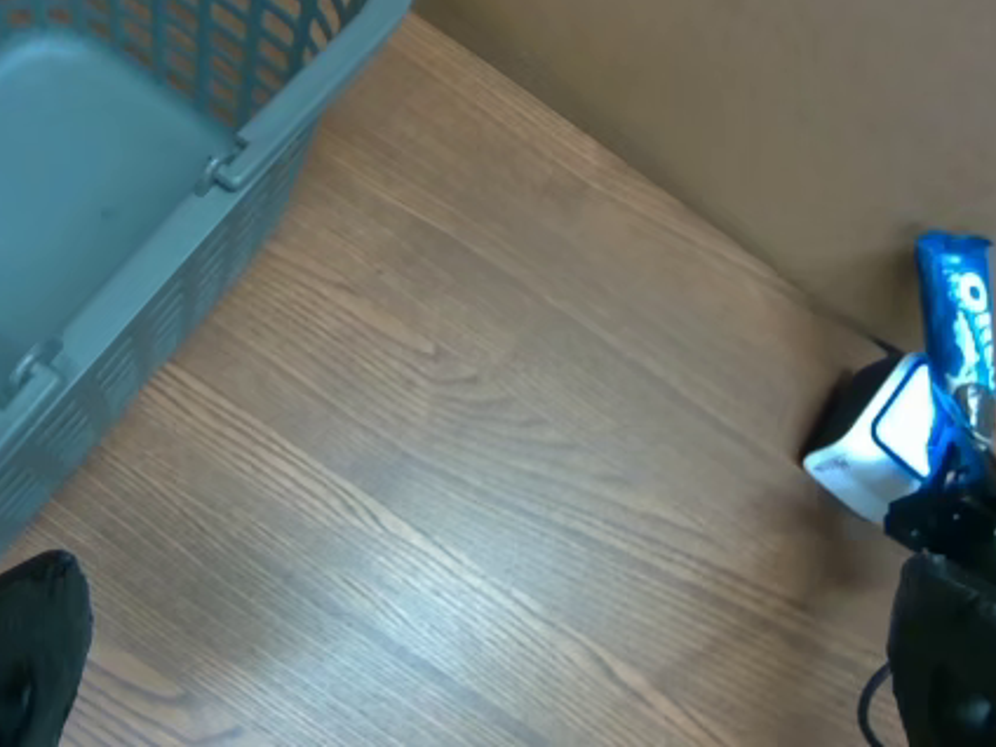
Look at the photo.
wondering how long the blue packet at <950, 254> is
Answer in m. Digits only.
0.146
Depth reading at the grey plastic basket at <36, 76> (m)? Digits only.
0.547
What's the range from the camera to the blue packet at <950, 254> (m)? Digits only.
0.567
